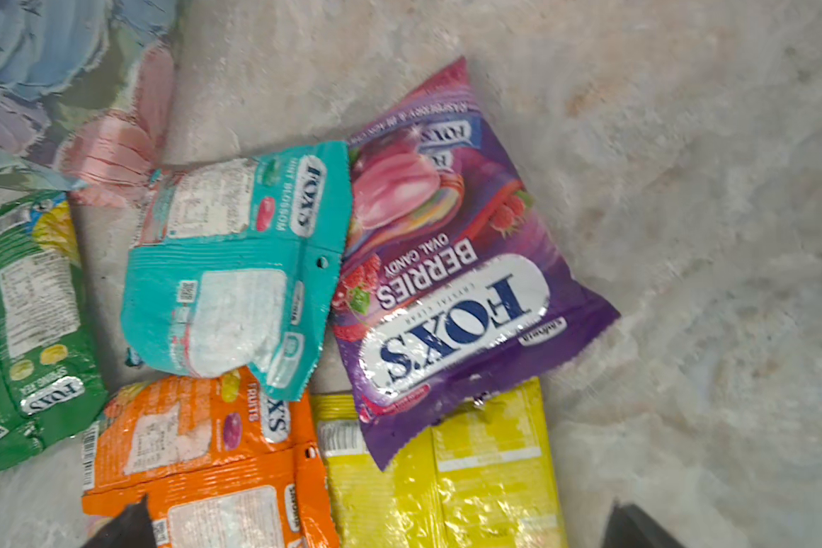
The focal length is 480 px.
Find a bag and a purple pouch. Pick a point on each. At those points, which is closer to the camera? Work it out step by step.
Bag: pixel (24, 388), depth ≈ 30.5 cm
Purple pouch: pixel (463, 308), depth ≈ 23.3 cm
Depths: 23.3 < 30.5
Closer: purple pouch
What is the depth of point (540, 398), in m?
0.23
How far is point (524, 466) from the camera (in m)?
0.22
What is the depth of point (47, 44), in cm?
24.3
